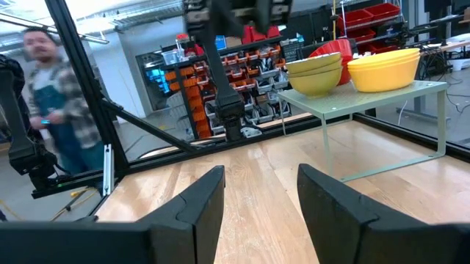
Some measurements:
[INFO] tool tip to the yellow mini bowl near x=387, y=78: 39.9 centimetres
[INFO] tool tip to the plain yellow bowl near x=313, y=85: 42.2 centimetres
